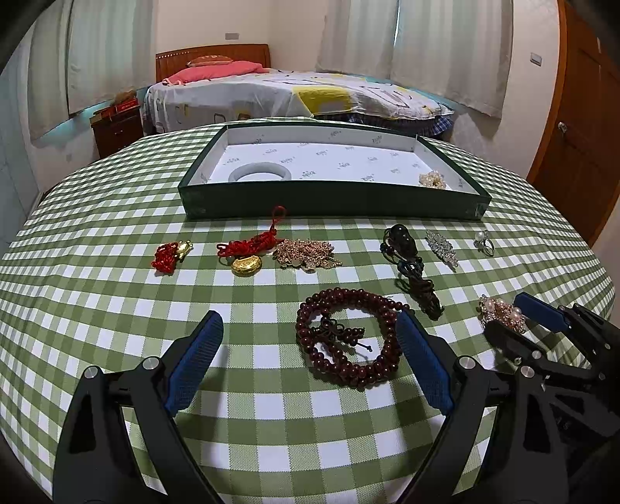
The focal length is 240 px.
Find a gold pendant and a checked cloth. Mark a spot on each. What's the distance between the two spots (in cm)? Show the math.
Gold pendant: pixel (250, 264), depth ≈ 16.1 cm
Checked cloth: pixel (270, 433), depth ≈ 8.9 cm
Offset across the image ≈ 8.1 cm
Depth offset = 16.1 - 8.9 = 7.2 cm
Distance = √(offset across the image² + depth offset²) = √(8.1² + 7.2²) = 10.8 cm
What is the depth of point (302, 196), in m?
0.198
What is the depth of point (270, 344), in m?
0.126
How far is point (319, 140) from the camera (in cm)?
35.8
